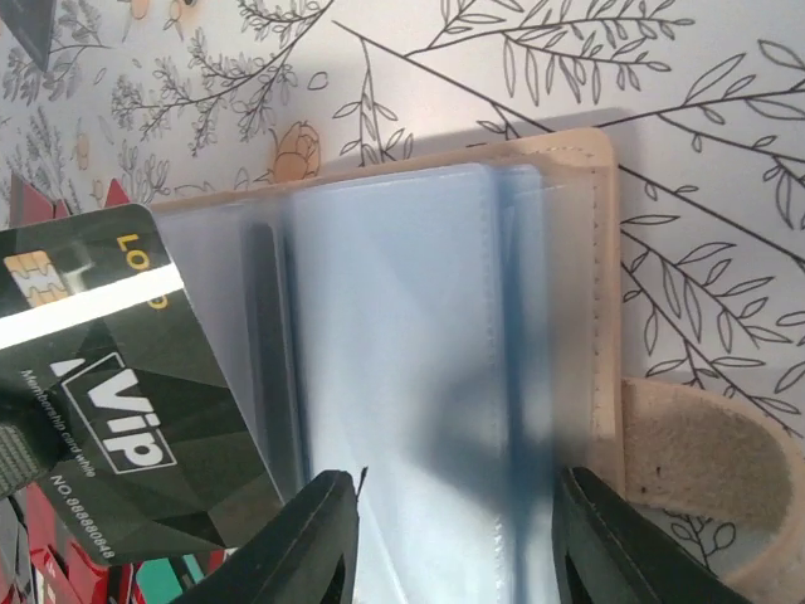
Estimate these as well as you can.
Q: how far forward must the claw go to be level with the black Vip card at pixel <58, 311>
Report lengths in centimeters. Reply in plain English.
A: The black Vip card at pixel <58, 311> is 1.9 cm ahead.
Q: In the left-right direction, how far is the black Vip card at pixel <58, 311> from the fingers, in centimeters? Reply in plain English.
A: Looks like 7.9 cm to the left.
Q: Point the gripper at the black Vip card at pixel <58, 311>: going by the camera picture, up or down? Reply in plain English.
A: Up from the camera's view.
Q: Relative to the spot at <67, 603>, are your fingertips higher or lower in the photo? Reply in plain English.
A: In the photo, the fingertips appear higher than the spot at <67, 603>.
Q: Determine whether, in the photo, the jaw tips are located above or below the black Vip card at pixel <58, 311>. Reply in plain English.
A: The jaw tips appear below the black Vip card at pixel <58, 311> in the photo.
